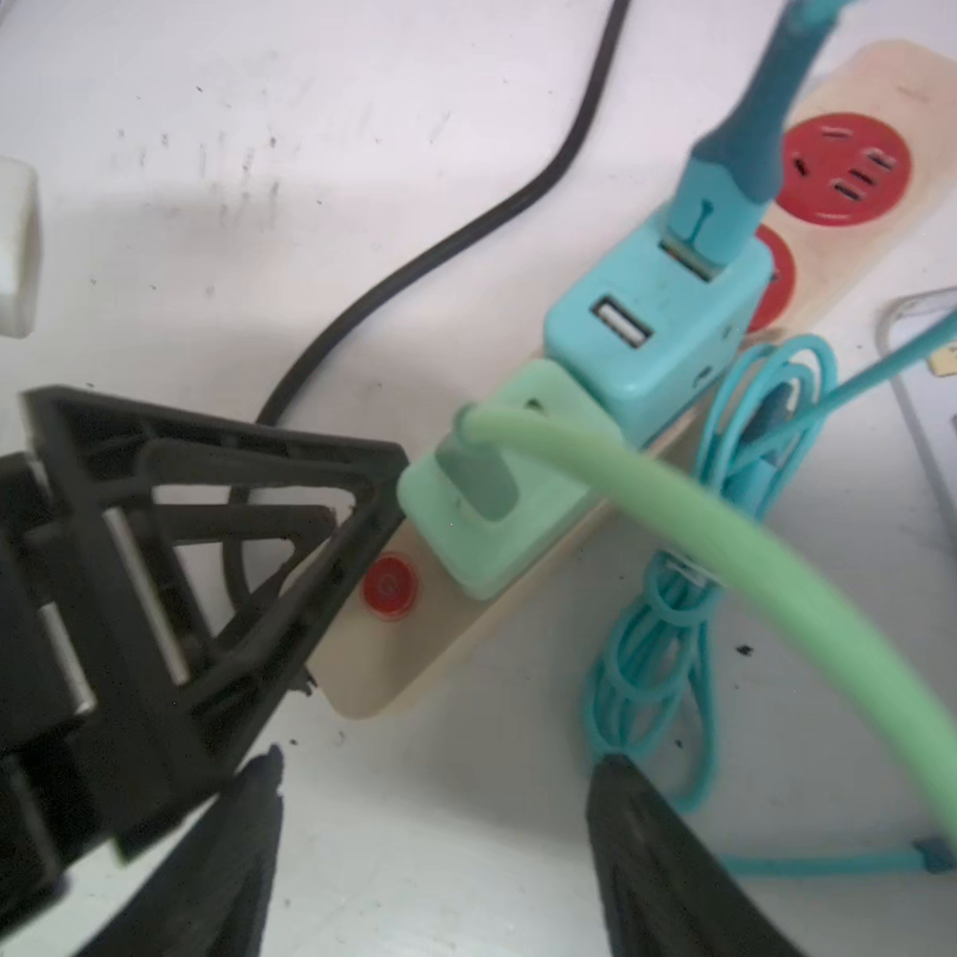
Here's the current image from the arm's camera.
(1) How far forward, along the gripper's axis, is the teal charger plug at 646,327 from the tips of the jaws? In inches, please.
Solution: 1.5
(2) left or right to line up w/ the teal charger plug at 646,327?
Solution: right
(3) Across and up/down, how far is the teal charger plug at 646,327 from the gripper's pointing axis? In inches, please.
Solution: right 1.6, then up 2.6
